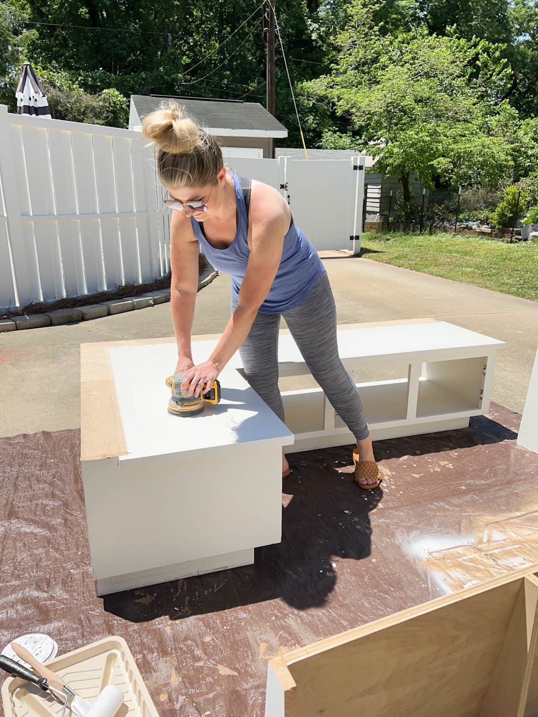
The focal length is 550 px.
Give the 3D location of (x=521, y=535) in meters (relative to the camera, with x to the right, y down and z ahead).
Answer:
(1.03, 0.72, 2.24)

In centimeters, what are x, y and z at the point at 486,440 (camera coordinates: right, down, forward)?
(122, 46, 309)

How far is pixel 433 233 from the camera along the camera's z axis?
14562mm

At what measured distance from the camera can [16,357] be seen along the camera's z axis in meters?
4.58

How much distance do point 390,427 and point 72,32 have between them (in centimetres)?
2660

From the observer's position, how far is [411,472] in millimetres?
2758

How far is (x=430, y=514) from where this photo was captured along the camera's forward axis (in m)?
2.40

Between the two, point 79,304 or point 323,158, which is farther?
point 323,158

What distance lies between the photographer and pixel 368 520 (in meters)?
2.35

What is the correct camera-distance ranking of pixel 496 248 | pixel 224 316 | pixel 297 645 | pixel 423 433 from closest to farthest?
pixel 297 645, pixel 423 433, pixel 224 316, pixel 496 248

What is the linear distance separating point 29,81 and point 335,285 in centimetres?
465

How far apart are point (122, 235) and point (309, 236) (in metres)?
5.21

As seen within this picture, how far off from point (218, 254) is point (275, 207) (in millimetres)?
306

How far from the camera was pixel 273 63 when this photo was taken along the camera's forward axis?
49.0ft

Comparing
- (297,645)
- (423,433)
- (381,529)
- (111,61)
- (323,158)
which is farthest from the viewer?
(111,61)

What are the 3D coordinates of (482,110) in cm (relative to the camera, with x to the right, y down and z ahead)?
(658, -764, 1688)

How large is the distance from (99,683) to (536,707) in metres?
1.10

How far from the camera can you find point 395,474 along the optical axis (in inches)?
108

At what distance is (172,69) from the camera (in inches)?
925

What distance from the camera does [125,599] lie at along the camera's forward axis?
6.22ft

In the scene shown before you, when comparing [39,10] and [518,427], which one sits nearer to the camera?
[518,427]

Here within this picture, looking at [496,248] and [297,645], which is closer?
[297,645]

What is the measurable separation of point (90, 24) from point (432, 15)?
15.4m
